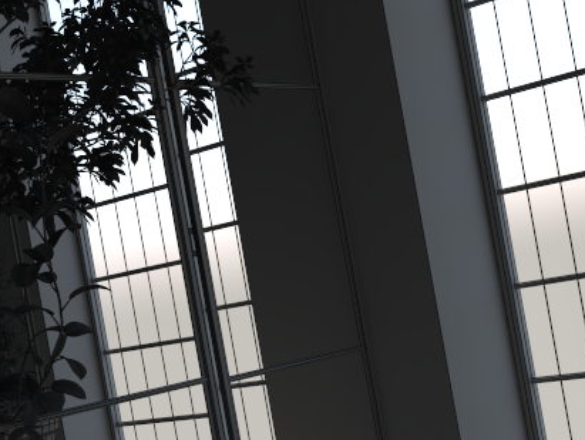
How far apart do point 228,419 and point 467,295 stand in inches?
50.2

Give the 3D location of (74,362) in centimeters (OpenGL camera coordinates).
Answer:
(-68, -45, -394)

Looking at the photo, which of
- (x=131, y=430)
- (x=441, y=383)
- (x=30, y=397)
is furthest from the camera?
(x=131, y=430)

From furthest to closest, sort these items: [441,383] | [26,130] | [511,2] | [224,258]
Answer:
[224,258] > [511,2] > [441,383] > [26,130]

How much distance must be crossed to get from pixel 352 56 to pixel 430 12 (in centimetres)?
44

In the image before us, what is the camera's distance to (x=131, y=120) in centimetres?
475

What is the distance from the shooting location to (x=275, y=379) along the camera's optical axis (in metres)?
5.73

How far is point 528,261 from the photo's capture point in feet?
18.1

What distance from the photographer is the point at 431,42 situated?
5485 mm

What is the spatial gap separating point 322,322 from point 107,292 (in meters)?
2.07

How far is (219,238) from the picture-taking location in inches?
262

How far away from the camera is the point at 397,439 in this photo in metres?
5.33

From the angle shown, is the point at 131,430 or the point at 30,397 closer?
the point at 30,397

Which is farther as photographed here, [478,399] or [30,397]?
[478,399]

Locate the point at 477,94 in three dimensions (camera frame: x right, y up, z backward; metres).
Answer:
(0.82, 0.55, -5.60)

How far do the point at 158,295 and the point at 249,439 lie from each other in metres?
0.97

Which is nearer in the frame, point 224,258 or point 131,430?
point 224,258

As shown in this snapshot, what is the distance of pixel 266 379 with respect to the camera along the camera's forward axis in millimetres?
5764

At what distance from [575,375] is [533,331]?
0.28m

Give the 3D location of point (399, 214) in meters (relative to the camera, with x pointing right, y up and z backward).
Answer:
(0.44, 0.02, -5.25)

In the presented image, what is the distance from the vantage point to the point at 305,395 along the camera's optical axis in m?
5.63

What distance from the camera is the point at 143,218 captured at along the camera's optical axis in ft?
23.0

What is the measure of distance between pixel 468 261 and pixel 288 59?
1.18m
